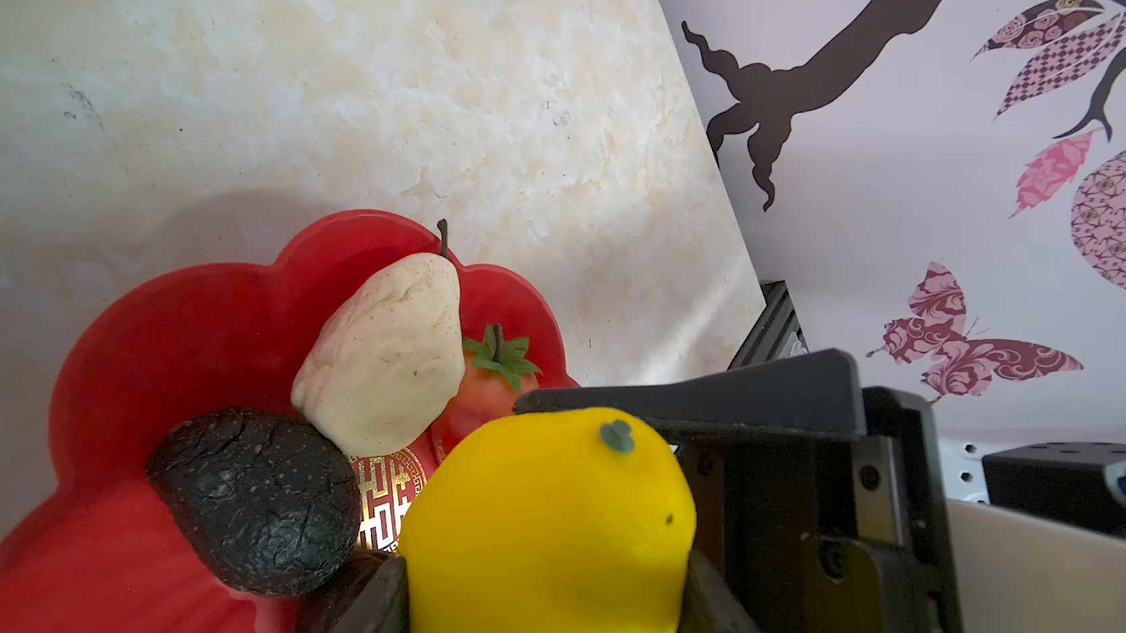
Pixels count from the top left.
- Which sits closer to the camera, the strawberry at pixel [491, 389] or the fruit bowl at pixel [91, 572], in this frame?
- It looks like the fruit bowl is nearer.
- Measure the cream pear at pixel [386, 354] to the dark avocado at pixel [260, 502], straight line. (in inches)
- Just about 2.5 inches.
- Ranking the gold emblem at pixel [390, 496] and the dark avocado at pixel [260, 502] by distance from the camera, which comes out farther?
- The gold emblem is the farther one.
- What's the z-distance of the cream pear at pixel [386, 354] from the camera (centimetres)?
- Approximately 18.3 centimetres.
